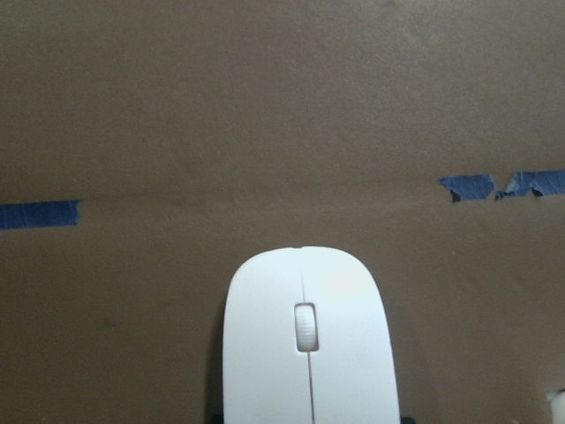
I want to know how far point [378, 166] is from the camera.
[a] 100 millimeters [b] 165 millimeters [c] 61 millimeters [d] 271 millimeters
[b]
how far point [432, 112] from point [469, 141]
19 millimeters
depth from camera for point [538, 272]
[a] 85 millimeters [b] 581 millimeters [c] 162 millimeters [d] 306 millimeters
[c]
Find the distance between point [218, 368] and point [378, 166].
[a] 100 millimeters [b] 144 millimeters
[a]
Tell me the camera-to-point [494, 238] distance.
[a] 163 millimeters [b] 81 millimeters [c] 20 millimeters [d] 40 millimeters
[a]
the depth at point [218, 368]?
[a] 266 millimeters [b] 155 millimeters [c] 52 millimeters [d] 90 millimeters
[b]
